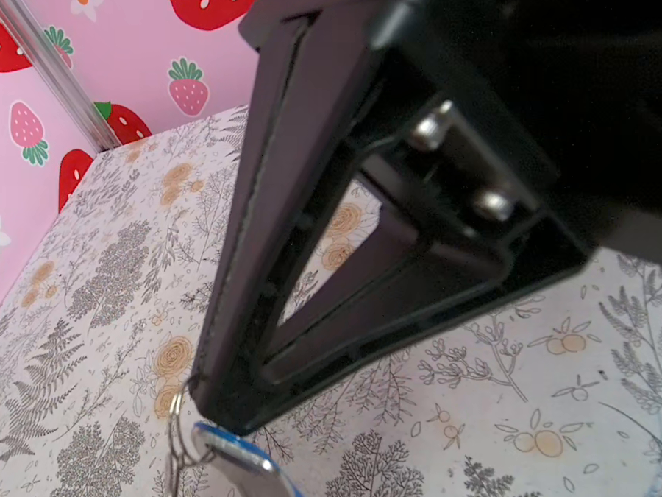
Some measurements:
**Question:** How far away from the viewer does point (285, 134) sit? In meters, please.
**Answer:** Depth: 0.093 m.

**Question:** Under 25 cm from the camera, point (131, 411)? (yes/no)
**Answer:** No.

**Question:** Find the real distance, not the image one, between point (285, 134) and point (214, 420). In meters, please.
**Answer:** I get 0.059 m.

